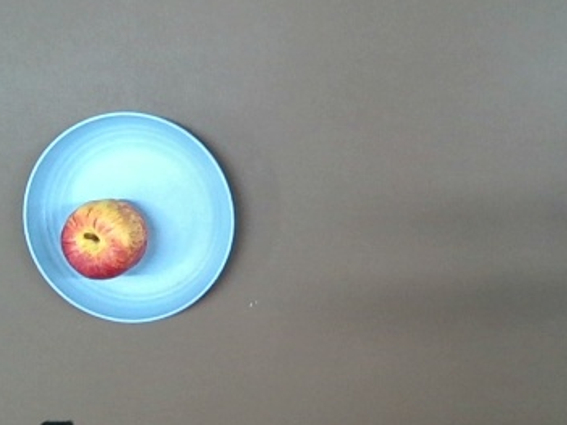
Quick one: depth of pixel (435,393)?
0.627 m.
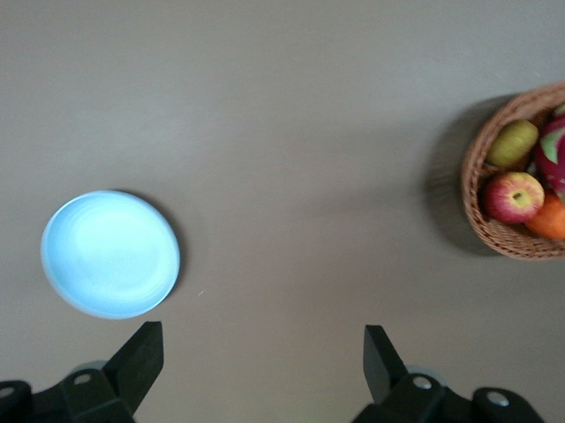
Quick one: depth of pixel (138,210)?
0.505 m.
